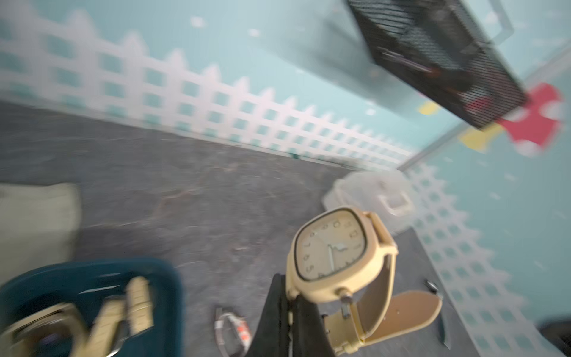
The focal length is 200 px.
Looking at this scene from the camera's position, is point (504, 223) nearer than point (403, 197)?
No

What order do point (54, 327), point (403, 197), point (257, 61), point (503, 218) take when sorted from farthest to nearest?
point (503, 218)
point (403, 197)
point (257, 61)
point (54, 327)

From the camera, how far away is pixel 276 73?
1.358ft

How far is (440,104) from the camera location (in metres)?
0.340

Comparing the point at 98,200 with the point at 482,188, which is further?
the point at 482,188

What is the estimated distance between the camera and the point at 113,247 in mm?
280

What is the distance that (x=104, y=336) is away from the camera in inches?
7.88

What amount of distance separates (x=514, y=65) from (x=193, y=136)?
888 millimetres

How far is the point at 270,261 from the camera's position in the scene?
0.386 metres

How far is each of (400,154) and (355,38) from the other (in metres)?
0.554

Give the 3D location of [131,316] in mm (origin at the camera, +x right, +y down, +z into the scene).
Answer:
(-167, 142, 211)

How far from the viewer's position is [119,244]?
11.24 inches

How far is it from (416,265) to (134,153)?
2.615 ft

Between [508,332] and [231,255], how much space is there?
84.9cm

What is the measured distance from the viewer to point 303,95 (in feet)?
1.556

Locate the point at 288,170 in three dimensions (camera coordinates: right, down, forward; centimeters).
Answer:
(0.1, -0.6, 55.3)

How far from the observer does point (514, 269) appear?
595 mm
